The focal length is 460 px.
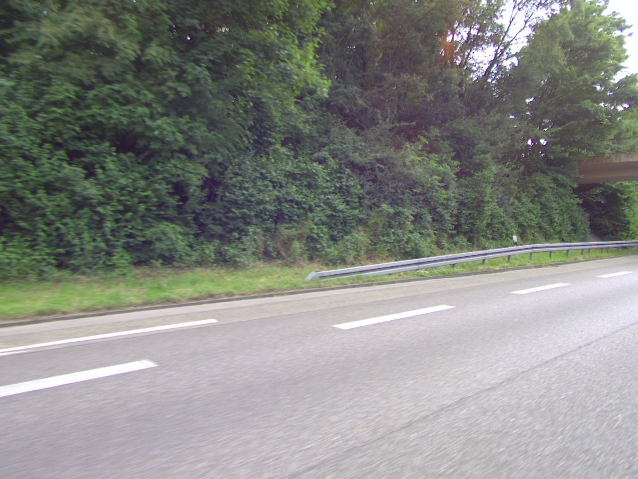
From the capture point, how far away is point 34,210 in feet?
30.6

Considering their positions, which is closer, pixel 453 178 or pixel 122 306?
pixel 122 306

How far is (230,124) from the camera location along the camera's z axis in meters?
12.3

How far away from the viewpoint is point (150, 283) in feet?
29.3

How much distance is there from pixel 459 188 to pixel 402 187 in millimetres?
4830

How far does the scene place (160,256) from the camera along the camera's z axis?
36.9 feet

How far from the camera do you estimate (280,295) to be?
9.97 m

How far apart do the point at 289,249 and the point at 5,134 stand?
7.82 m

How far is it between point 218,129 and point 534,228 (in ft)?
65.8

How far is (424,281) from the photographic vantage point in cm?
1305

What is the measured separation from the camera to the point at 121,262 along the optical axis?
401 inches

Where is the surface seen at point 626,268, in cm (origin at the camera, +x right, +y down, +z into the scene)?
(1153, 103, 1791)

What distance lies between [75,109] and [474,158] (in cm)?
1824

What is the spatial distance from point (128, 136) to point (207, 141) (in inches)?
74.4

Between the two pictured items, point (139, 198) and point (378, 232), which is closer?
point (139, 198)

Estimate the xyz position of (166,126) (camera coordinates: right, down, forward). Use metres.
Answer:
(-3.65, -2.60, 10.88)

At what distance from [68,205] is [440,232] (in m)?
14.8

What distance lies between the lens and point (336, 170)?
16.4m

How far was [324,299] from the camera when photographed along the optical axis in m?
9.52

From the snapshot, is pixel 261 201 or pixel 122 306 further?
pixel 261 201

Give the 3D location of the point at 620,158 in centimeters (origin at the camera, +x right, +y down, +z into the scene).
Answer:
(1944, -501, 3045)

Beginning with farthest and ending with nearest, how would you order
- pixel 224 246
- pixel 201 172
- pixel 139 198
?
pixel 201 172 > pixel 224 246 > pixel 139 198

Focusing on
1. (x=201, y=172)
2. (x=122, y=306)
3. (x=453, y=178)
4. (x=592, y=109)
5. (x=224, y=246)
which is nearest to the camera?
(x=122, y=306)
